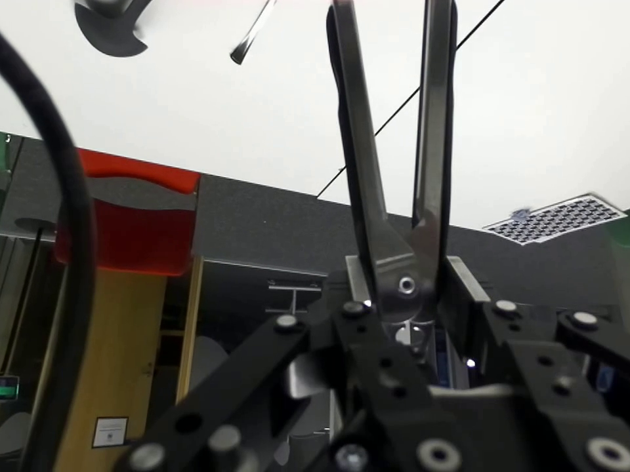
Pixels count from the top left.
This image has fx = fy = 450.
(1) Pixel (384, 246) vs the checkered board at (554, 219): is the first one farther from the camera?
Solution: Nope
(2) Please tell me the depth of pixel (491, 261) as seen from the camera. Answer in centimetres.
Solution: 392.4
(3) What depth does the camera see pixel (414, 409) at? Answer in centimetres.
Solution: 8.4
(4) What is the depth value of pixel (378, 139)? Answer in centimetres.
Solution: 87.6
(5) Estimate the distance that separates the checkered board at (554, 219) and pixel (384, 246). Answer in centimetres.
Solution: 122.1
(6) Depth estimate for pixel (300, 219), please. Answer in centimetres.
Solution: 316.1
